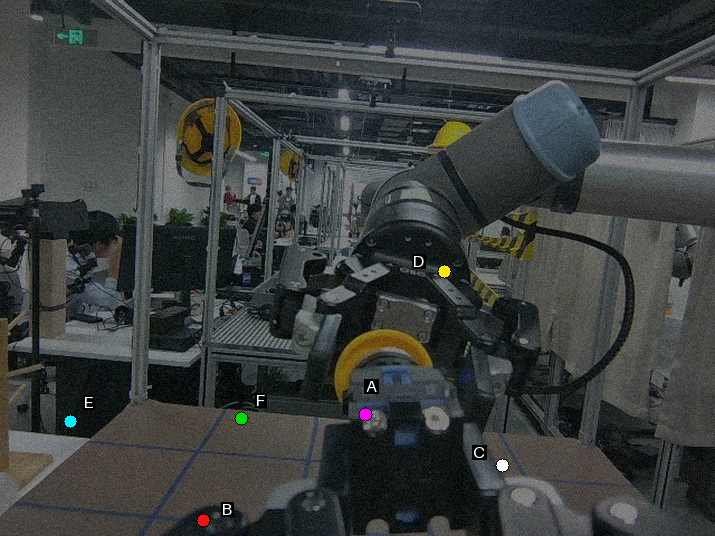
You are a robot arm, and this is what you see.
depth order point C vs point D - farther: point C
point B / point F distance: 128.5 cm
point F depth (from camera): 132.1 cm
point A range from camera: 13.6 cm
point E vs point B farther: point E
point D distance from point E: 226.1 cm
